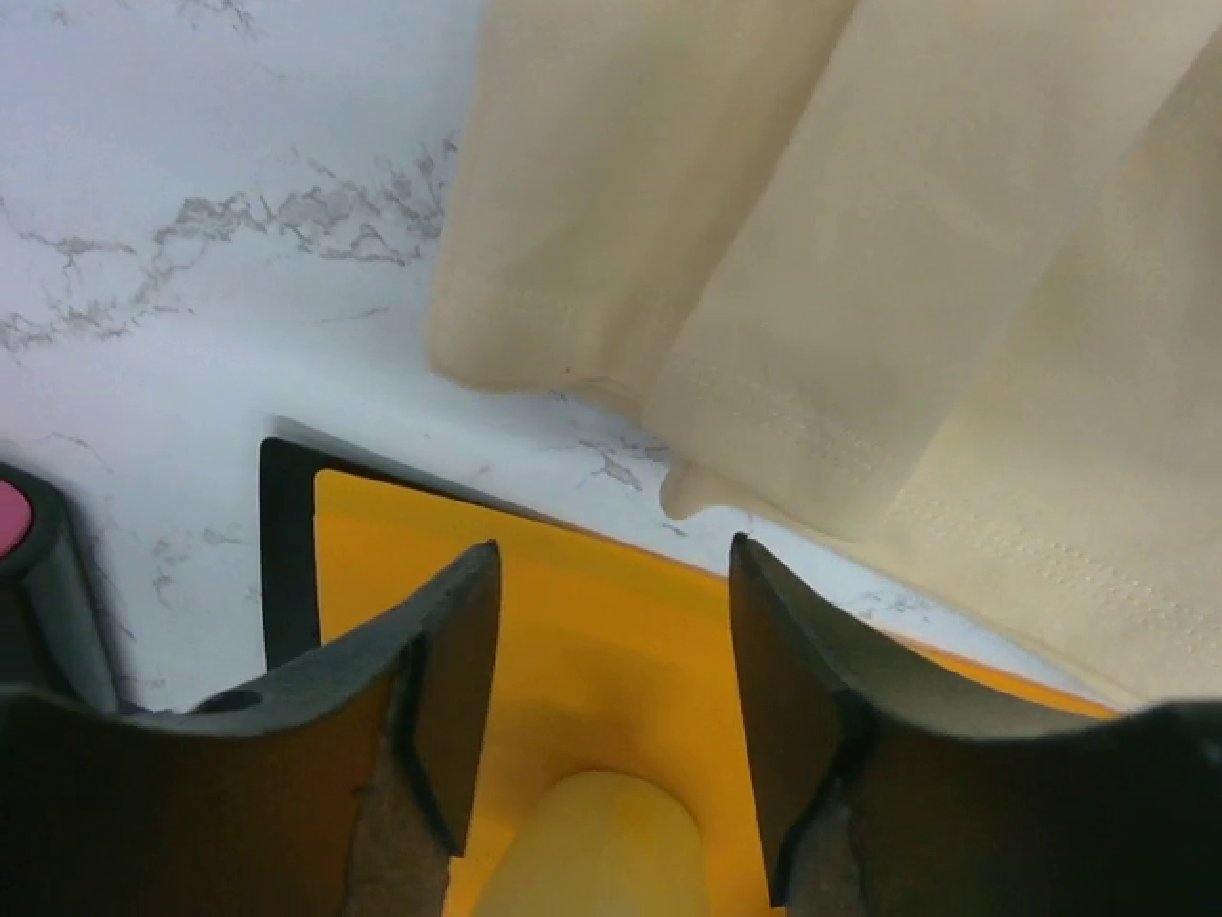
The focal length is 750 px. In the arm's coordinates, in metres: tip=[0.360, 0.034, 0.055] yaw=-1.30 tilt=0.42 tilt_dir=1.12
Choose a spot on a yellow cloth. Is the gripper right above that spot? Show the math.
Yellow cloth: pixel (884, 253)
Going straight down, the gripper lands at: (659, 465)
Offset right in the image: about 0.041 m
Offset up in the image: about 0.058 m
Image right, in the arm's axes = (cos(yaw), sin(yaw)) = (cos(-1.30), sin(-1.30)) = (0.267, -0.964)
Image up, in the arm's axes = (-sin(yaw), cos(yaw)) = (0.964, 0.267)
Move = offset right * image right + offset up * image up = 0.041 * (0.267, -0.964) + 0.058 * (0.964, 0.267) = (0.067, -0.024) m
Target = tip + move = (0.360, 0.034) + (0.067, -0.024) = (0.427, 0.010) m
Distance to move = sqrt(0.067^2 + (-0.024)^2) = 0.071 m
Lined up (within 0.02 m)? 0.071 >= 0.02, so no
